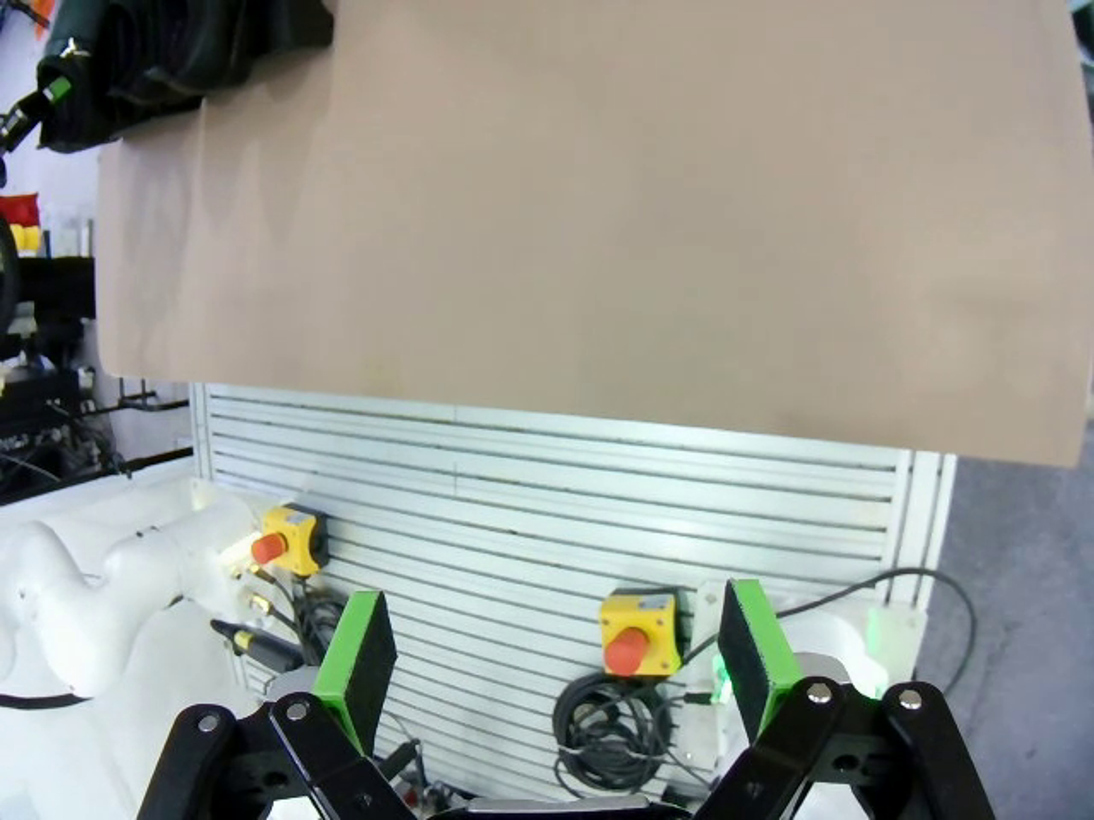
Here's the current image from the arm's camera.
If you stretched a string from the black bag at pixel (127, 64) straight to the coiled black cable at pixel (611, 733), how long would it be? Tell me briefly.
~913 millimetres
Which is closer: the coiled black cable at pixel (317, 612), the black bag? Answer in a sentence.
The black bag sits closer.
